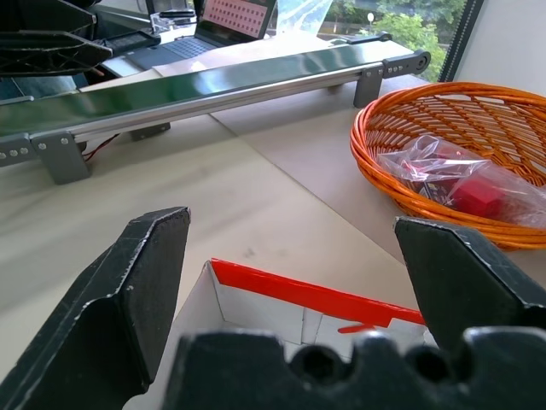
In this photo, of the surface at (162, 44) and the surface at (270, 259), the one closer to the camera is the surface at (270, 259).
In this photo, of the surface at (258, 257) and the surface at (276, 207), the one closer to the camera is the surface at (258, 257).
In this photo, of the surface at (299, 215) and the surface at (180, 166), the one closer to the camera is the surface at (299, 215).
